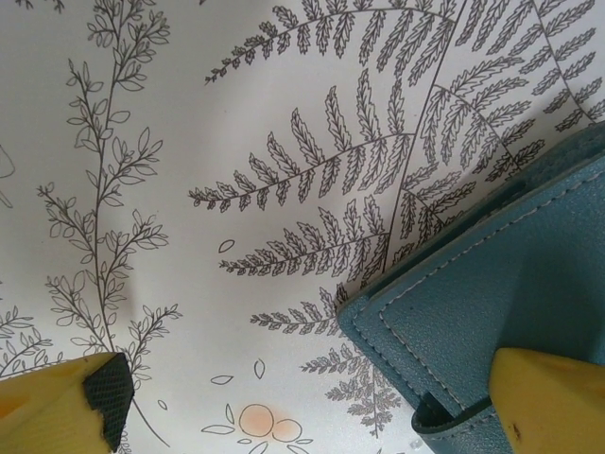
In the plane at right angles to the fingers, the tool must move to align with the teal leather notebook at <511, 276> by 2 inches to the right and 1 inch up.
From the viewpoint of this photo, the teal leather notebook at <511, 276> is 3 inches away.
